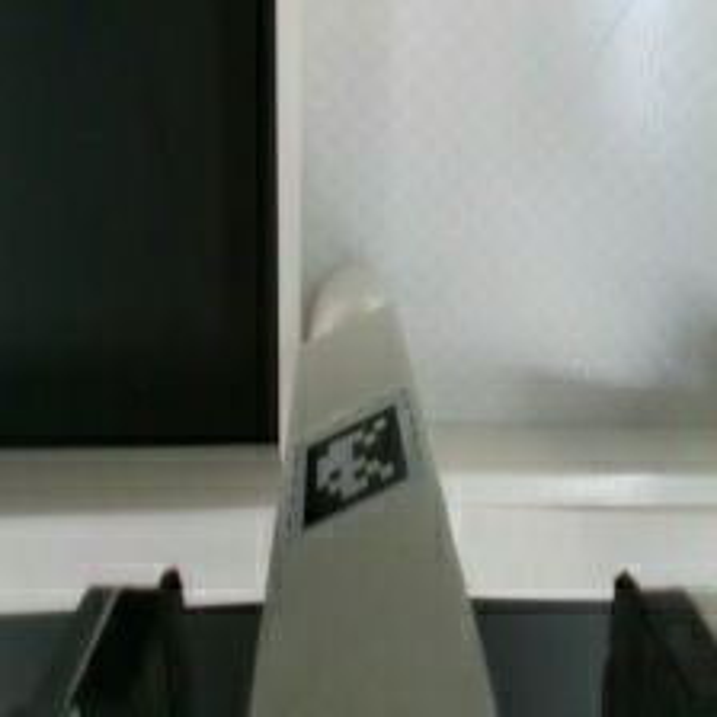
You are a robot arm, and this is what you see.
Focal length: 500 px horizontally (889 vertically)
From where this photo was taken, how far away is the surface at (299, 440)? 11.6 centimetres
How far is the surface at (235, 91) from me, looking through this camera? 17.5 centimetres
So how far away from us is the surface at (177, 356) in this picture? 18.9 centimetres
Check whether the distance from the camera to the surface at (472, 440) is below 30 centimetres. Yes
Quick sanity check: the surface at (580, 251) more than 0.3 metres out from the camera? No
